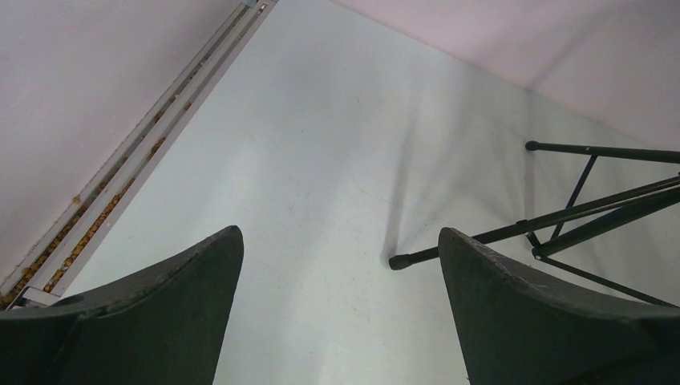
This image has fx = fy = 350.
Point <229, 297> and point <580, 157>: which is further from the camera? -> Point <580, 157>, I'd say.
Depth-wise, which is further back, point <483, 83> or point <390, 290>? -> Looks like point <483, 83>.
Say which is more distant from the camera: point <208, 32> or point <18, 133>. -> Point <208, 32>, it's more distant.
